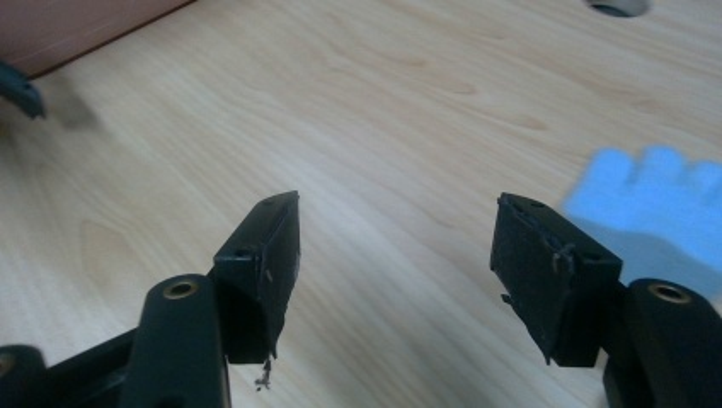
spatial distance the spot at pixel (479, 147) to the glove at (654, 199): 0.089 m.
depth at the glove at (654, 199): 0.182 m.
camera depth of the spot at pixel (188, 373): 0.049 m.
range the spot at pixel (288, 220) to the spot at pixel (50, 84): 0.278 m.
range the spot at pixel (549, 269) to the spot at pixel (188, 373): 0.067 m.
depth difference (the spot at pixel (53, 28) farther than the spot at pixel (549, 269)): 0.177 m.
